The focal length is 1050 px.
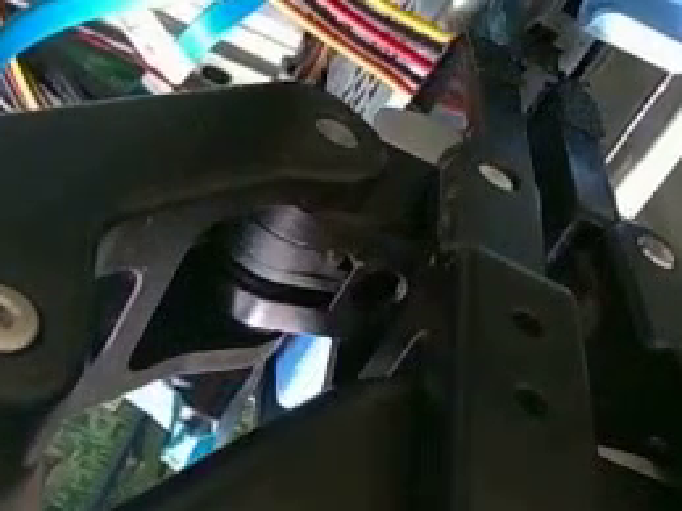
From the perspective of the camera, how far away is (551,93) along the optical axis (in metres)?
0.150

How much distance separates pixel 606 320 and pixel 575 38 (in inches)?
2.06

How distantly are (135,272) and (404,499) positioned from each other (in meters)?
0.033

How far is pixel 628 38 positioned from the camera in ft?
0.458

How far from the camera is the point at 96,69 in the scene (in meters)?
0.264

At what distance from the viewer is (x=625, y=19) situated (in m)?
0.137

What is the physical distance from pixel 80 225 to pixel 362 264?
3.5cm

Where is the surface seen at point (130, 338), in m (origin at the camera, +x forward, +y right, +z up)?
(0.099, -0.019, -0.007)

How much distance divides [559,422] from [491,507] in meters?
0.013

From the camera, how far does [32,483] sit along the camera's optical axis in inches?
2.98

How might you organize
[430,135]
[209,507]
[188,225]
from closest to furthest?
[209,507], [188,225], [430,135]

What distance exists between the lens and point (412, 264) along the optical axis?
11.2 cm

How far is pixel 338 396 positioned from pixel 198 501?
1.8 cm

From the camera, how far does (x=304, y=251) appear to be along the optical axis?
0.109 m

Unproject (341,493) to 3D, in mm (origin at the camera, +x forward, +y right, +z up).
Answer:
(76, 0, -17)

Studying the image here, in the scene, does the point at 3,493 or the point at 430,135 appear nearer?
the point at 3,493

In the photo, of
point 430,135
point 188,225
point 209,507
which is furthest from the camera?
point 430,135

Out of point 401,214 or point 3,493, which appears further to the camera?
point 401,214

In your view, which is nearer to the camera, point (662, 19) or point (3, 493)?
point (3, 493)

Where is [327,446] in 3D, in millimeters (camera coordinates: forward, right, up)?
(80, -1, -14)

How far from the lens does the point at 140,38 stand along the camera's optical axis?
9.95 inches

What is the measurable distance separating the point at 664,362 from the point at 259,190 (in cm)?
4.3

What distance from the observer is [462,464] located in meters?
0.073
